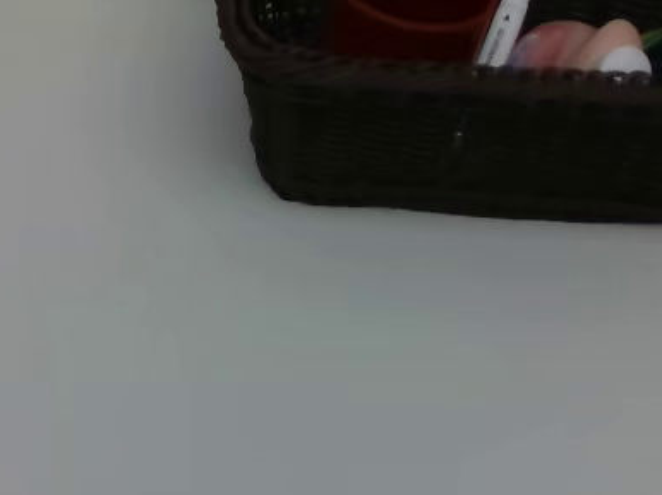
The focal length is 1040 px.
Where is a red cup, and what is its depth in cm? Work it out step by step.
Position in the image: (412, 0)
Edge pixels: (331, 3), (496, 3)
Apparent size = 496 - 331 = 165 px
Real size: about 8.4 cm
Distance = focal length * real size / apparent size = 1040 * 8.4 / 165 = 52.9 cm
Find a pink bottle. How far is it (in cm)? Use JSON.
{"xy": [577, 45], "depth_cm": 56.1}
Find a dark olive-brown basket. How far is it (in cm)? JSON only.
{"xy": [494, 141], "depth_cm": 50.3}
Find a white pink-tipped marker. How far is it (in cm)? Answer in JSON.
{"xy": [508, 14], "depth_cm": 54.5}
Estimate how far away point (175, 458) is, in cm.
44.7
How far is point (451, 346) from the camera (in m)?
0.51
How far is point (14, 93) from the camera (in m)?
0.59
